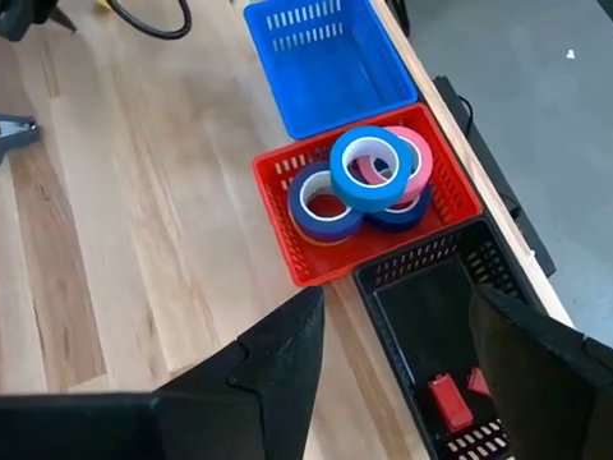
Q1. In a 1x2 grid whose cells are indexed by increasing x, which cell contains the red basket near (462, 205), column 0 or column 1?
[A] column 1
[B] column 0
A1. [A]

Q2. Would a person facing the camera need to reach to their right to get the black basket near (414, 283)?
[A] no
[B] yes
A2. [A]

